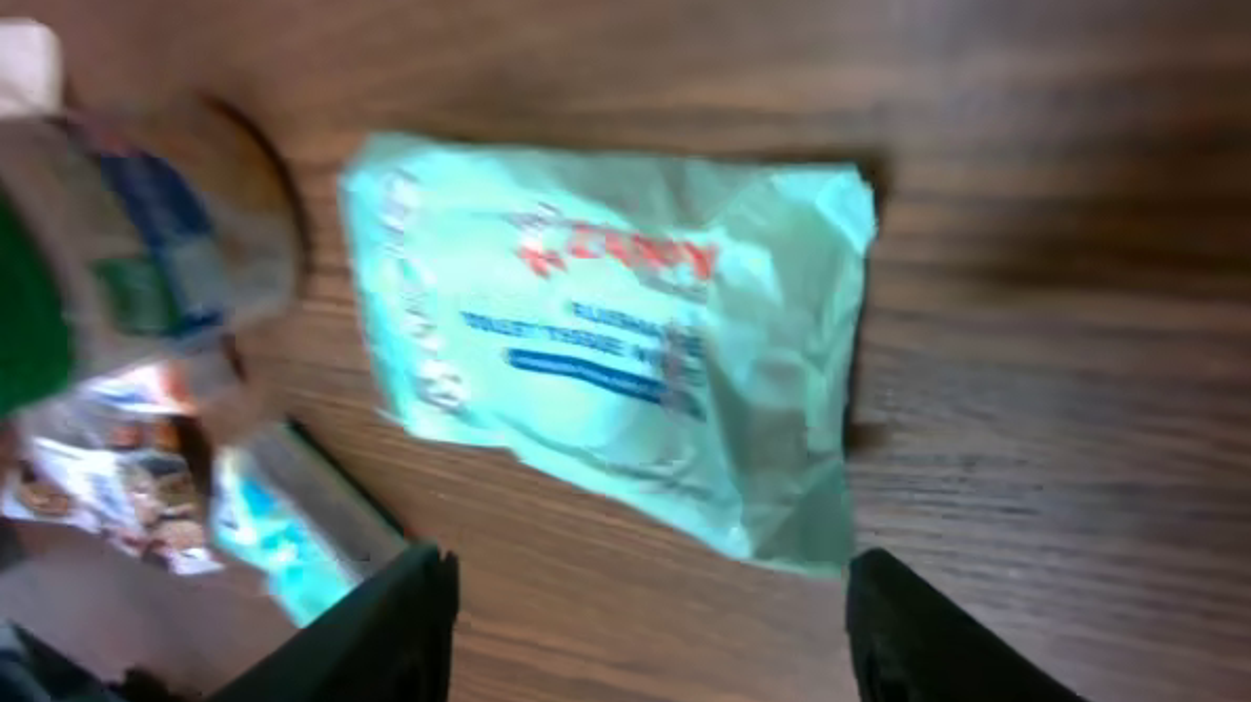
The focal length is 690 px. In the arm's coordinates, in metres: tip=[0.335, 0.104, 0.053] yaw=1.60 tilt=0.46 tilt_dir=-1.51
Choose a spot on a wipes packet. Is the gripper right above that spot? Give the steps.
Wipes packet: at (610, 345)
Spot straight below the gripper: (762, 437)
Gap right in the picture: about -0.032 m
Gap up in the picture: about 0.012 m
Picture right, in the arm's axes = (cos(yaw), sin(yaw)) = (cos(1.60), sin(1.60)) = (-0.029, 1.000)
Picture up, in the arm's axes = (-sin(yaw), cos(yaw)) = (-1.000, -0.029)
Move = gap right * picture right + gap up * picture up = -0.032 * (-0.029, 1.000) + 0.012 * (-1.000, -0.029) = (-0.011, -0.032) m
Target = tip + move = (0.335, 0.104) + (-0.011, -0.032) = (0.324, 0.072) m
Length of the move = sqrt((-0.011)^2 + (-0.032)^2) = 0.034 m
Lined up (within 0.02 m)? 0.034 >= 0.02, so no
